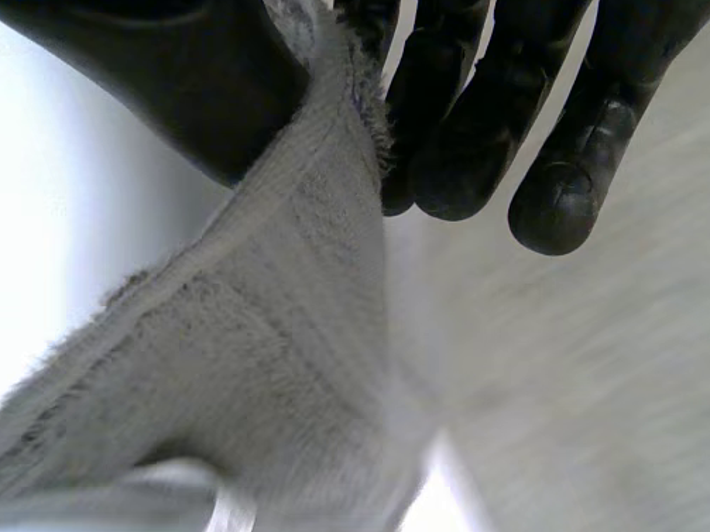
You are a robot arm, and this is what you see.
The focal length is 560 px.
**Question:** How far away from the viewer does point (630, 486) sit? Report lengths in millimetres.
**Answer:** 495 millimetres.

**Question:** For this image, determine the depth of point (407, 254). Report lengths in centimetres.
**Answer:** 64.8 centimetres.

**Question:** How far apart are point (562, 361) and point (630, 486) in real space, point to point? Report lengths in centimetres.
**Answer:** 12.3 centimetres.

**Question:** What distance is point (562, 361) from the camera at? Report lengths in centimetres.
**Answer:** 53.6 centimetres.

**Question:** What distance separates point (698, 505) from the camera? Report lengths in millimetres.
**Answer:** 463 millimetres.

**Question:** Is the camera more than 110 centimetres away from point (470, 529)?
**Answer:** No.

